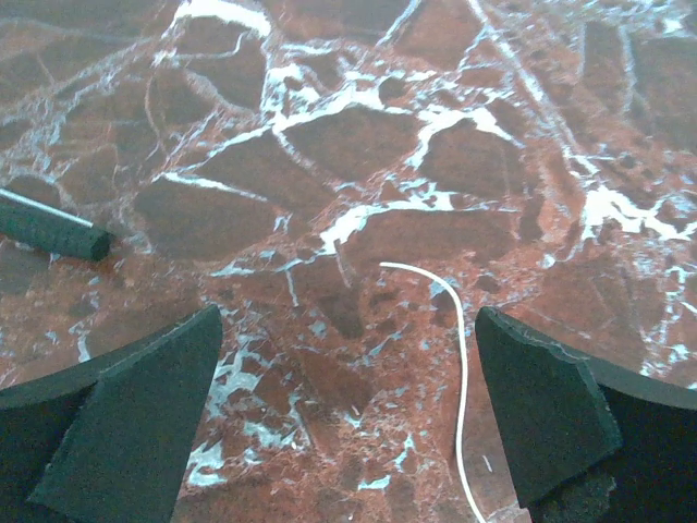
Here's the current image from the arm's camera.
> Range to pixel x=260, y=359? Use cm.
20 cm
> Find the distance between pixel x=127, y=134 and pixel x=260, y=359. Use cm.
15 cm
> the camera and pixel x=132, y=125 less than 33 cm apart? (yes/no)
yes
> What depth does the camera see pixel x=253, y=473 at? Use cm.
18 cm
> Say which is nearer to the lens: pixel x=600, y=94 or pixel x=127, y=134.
pixel x=127, y=134
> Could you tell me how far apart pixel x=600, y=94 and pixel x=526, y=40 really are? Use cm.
7 cm
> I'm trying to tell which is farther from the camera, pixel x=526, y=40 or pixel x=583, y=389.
pixel x=526, y=40
